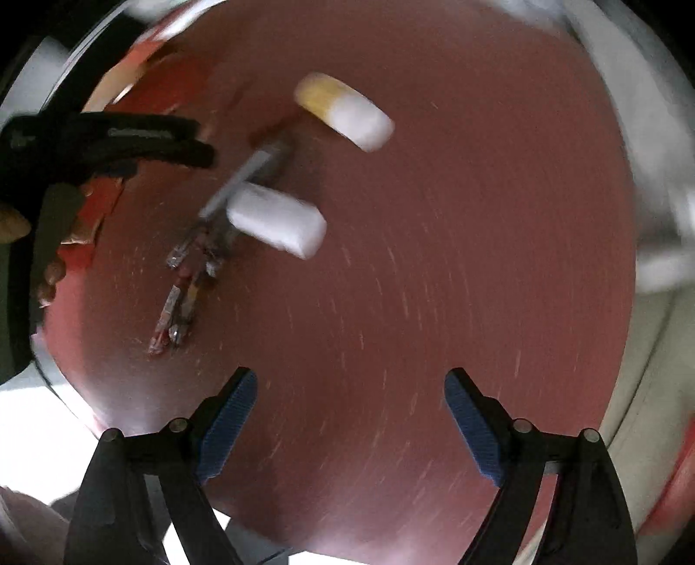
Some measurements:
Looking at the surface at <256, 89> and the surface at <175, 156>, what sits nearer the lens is the surface at <175, 156>.
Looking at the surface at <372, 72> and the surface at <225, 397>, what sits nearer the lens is the surface at <225, 397>.
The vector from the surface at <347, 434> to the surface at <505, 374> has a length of 12 cm.
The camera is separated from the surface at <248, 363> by 19 cm.
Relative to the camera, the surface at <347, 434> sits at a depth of 18 cm.
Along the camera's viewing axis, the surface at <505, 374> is 17 cm out.
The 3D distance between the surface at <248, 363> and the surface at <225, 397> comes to 11 cm.
